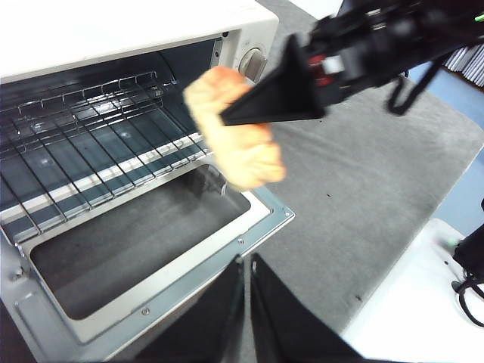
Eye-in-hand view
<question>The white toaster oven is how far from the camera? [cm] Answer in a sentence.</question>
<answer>I'd estimate 41.5 centimetres.</answer>
